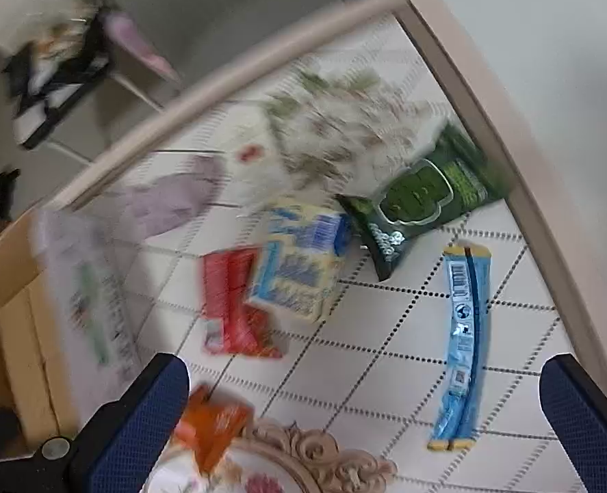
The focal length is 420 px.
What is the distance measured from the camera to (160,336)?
16.91 inches

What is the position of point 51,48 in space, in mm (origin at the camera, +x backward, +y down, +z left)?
(-1068, -610, 831)

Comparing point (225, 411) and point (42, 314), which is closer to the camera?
point (225, 411)

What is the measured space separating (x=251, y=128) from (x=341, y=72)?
109 mm

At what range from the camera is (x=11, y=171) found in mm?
1813

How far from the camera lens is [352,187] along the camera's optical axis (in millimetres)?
377

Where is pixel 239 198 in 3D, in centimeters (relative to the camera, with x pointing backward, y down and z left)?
(-41.7, -4.7, 6.5)

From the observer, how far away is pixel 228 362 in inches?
15.62

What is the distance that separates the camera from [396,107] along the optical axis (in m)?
0.37

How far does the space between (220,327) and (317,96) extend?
24.5 cm

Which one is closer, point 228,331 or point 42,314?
point 228,331

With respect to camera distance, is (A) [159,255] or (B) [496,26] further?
(A) [159,255]

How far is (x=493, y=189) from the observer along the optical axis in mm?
324

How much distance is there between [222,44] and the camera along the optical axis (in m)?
0.83

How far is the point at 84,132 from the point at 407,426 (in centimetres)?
175.3

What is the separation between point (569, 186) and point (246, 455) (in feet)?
1.29

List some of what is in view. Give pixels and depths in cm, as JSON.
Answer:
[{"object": "lilac cloth", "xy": [169, 200], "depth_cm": 44.6}, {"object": "green bag", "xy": [425, 197], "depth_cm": 32.1}, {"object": "orange packet", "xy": [213, 426], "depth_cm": 37.8}, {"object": "red packet", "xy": [234, 306], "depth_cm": 37.6}, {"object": "long blue packet", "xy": [463, 340], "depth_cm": 30.4}, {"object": "blue-and-yellow tissue pack", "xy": [299, 262], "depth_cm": 33.9}]

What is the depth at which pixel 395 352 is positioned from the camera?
34.3 cm
